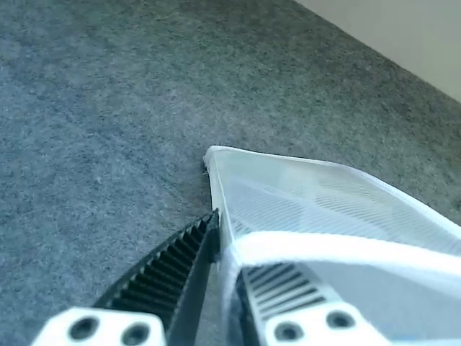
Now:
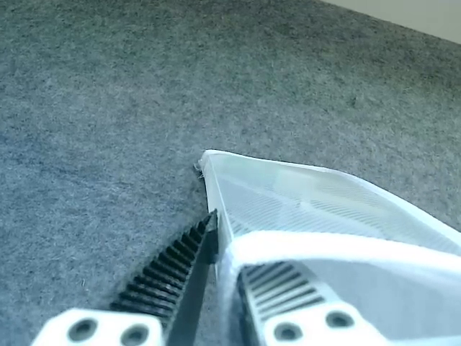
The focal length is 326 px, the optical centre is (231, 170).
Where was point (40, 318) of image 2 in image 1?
hidden
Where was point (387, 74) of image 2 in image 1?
out of view
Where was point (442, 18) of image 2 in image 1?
out of view
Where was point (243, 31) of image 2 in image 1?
[355, 98]
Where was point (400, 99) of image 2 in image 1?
out of view
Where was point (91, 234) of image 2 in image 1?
hidden
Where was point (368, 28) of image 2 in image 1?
out of view
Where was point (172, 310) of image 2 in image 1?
on the gripper
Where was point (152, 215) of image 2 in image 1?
hidden
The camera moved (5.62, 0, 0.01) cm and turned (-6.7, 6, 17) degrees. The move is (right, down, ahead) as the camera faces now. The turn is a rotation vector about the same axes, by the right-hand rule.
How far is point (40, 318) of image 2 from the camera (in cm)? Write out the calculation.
Match in image 1: hidden, so can't triangulate
Estimated depth ≈ 23.1 cm
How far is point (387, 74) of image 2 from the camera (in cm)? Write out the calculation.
Match in image 1: out of view, so can't triangulate
Estimated depth ≈ 41.3 cm
